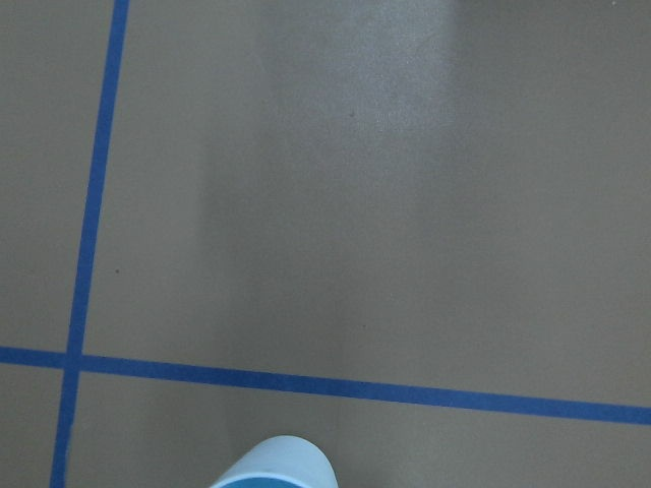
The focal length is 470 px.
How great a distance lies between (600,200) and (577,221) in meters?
0.019

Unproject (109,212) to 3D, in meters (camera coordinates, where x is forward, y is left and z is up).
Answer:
(0.290, 0.134, 0.018)

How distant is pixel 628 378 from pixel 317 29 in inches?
11.00

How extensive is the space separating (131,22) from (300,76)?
0.375ft

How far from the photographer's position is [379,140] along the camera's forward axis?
28.6cm

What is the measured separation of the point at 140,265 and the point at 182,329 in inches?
1.85

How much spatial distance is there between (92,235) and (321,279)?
5.70 inches

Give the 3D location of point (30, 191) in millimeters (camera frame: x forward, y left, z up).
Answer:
(293, 185, 32)

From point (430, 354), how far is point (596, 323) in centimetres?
9.9

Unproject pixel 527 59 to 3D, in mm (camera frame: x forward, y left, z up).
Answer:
(286, -123, 112)

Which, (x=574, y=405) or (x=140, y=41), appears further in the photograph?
(x=140, y=41)

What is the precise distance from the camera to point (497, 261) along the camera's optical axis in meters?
0.279

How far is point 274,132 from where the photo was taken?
0.290m

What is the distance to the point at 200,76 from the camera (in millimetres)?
294

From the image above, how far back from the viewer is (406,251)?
0.923 feet

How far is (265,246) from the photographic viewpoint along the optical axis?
0.285 metres

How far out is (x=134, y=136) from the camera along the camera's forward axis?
0.293m

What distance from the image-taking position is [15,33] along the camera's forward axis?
0.301 metres

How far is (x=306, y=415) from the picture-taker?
0.910 ft
